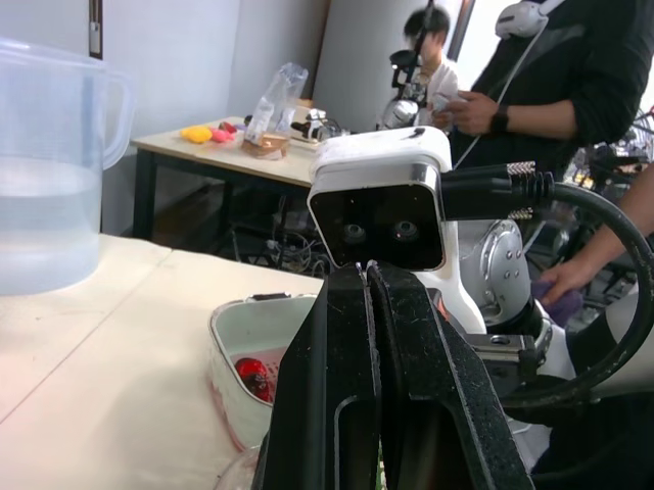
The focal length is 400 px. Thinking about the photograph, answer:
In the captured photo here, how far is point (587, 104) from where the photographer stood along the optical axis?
90.5 cm

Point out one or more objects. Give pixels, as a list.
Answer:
- colander [261, 338]

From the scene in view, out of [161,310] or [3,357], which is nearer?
[3,357]

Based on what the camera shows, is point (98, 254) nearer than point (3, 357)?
No

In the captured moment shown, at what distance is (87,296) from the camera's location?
486 mm

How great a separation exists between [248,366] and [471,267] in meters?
0.24

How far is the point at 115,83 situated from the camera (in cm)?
52.7

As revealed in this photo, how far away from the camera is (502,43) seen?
100.1 centimetres

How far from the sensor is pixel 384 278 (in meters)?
0.08

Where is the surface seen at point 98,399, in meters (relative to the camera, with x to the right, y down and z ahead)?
(-0.205, 0.135, 0.352)

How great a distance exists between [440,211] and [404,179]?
17 millimetres

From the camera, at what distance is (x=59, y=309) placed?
1.481 ft

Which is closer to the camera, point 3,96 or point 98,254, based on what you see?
point 3,96

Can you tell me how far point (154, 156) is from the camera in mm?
1247

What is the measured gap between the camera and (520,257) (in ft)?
0.84

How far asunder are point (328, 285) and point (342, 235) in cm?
6.6

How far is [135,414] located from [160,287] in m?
0.22

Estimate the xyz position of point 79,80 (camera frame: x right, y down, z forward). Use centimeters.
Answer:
(-27.1, -18.1, 42.8)
